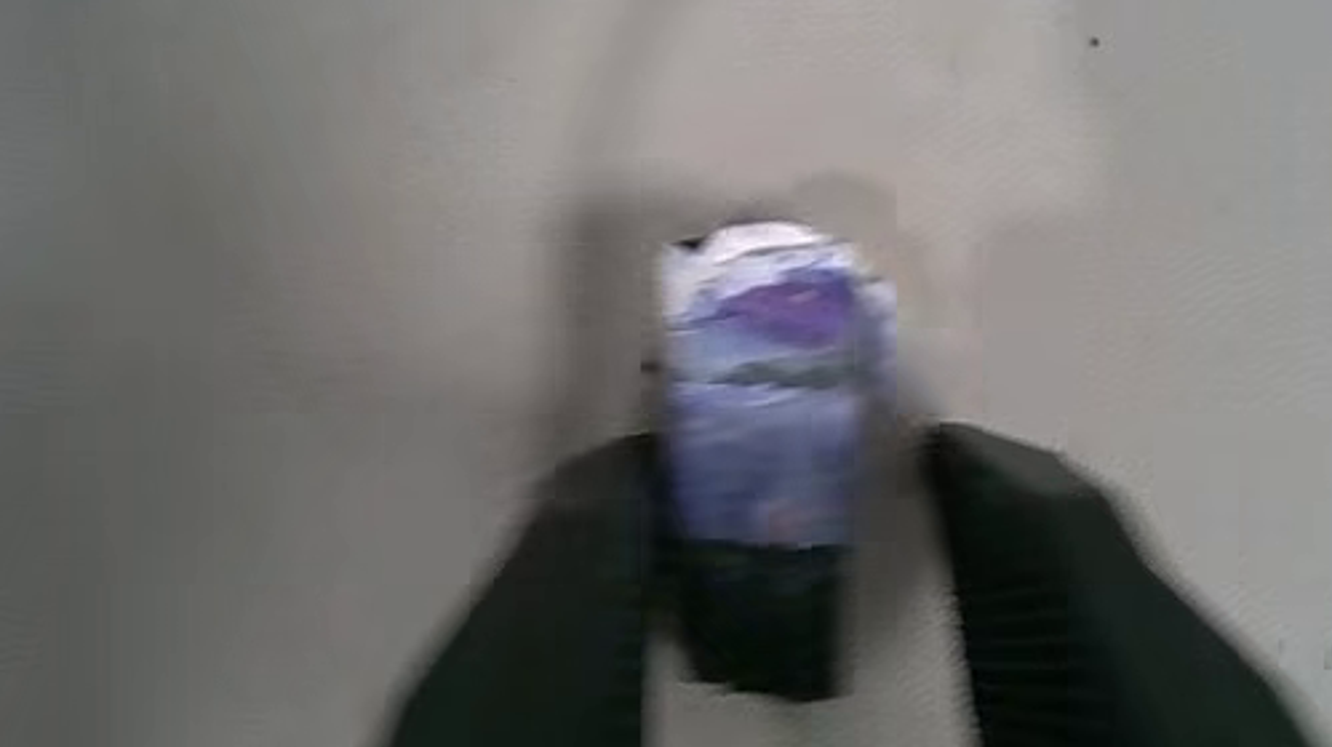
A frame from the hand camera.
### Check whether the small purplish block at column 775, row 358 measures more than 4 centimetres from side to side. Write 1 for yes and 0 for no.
0

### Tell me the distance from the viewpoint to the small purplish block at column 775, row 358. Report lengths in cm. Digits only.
8.9

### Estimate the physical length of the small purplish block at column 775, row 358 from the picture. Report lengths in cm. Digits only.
4.1

